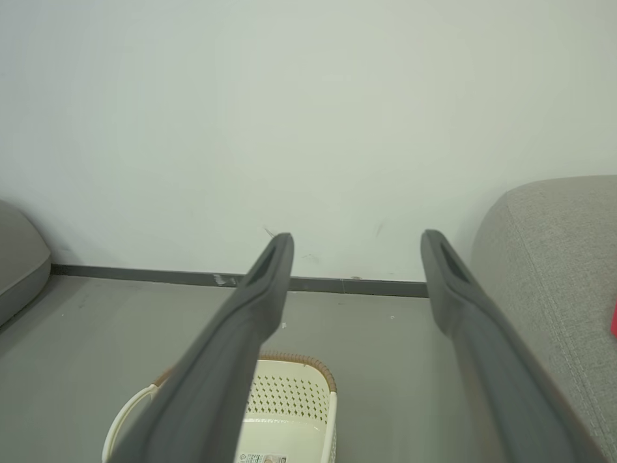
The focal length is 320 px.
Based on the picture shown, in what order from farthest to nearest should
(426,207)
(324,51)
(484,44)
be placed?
1. (426,207)
2. (324,51)
3. (484,44)

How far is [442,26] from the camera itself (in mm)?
423

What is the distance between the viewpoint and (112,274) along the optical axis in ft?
3.44

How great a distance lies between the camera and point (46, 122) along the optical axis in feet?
2.55

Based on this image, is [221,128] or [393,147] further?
[221,128]

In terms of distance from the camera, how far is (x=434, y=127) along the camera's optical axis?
1.657ft

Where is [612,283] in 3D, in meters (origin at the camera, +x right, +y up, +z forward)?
(0.262, -0.045, 0.247)

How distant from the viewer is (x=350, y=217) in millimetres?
662

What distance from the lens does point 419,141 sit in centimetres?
52.6

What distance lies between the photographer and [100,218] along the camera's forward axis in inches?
36.04

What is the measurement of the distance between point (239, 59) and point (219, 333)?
574mm

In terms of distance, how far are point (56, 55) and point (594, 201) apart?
0.95m

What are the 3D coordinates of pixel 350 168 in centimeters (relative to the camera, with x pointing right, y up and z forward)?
(8.1, 11.7, 59.7)

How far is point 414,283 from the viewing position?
71.1 cm

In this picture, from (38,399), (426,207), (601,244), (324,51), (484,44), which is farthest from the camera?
(38,399)

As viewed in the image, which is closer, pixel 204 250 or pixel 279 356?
pixel 279 356

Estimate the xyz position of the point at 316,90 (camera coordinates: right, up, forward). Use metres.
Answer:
(0.015, 0.234, 0.536)

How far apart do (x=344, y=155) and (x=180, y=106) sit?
33.2 cm

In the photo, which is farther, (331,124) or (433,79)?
(331,124)

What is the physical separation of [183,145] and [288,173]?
231mm

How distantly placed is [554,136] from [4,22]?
3.396ft

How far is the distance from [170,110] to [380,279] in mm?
565

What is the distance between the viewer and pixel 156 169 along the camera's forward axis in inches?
29.62
